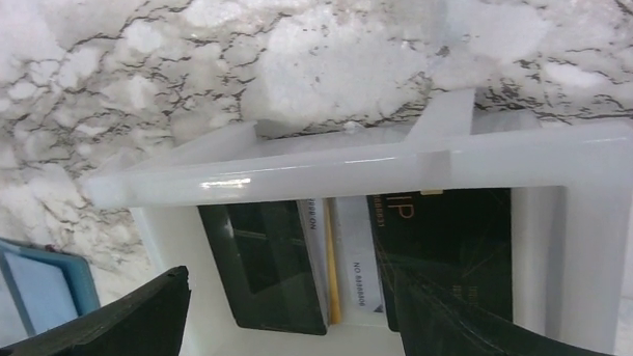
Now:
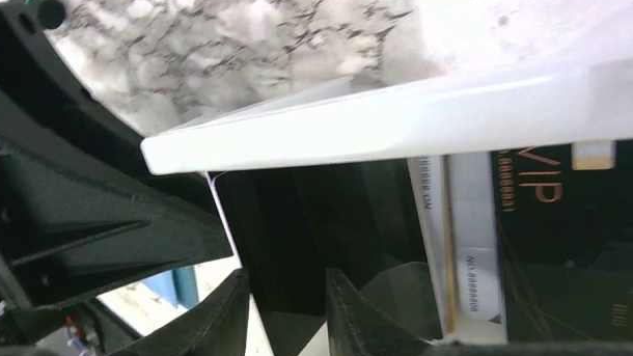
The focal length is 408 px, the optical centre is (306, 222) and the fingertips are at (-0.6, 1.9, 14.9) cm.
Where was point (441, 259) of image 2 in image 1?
[324, 267]
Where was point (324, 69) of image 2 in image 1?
[199, 125]
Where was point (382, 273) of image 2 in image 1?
[276, 283]
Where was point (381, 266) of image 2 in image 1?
[274, 276]
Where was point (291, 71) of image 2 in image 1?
[172, 130]
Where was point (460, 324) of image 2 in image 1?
[350, 316]
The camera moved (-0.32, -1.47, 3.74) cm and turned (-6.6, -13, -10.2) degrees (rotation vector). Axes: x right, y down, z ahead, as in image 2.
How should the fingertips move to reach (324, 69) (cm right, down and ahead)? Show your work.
In image 1: (199, 125)
Lens distortion: small, but there's too little parallax to triangulate reliably
Estimated depth ≈ 15.7 cm
Right of the camera = (x - centre x) × depth / focal length = (324 - 306) × 15.7 / 408 = 0.7 cm
Down from the camera = (y - centre y) × depth / focal length = (69 - 222) × 15.7 / 408 = -5.9 cm
From the fingertips = (right, down, depth) - fingertips = (0.7, -5.9, 15.7) - (-0.6, 1.9, 14.9) = (1.3, -7.8, 0.8) cm
Would the fingertips close on that exact spot? no
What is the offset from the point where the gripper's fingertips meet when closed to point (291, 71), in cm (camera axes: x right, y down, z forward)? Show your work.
In image 1: (172, 130)
Lens distortion: small
Without the rotation = (172, 130) rotated by (6.6, 13, 10.2) degrees = (288, 70)
Shift in x = 288 - 291 = -3 px, too small to triangulate
Estimated depth ≈ 16.7 cm
Right of the camera = (x - centre x) × depth / focal length = (291 - 306) × 16.7 / 408 = -0.6 cm
Down from the camera = (y - centre y) × depth / focal length = (71 - 222) × 16.7 / 408 = -6.2 cm
From the fingertips = (right, down, depth) - fingertips = (-0.6, -6.2, 16.7) - (-0.6, 1.9, 14.9) = (0.0, -8.1, 1.8) cm
Would the fingertips close on that exact spot? no
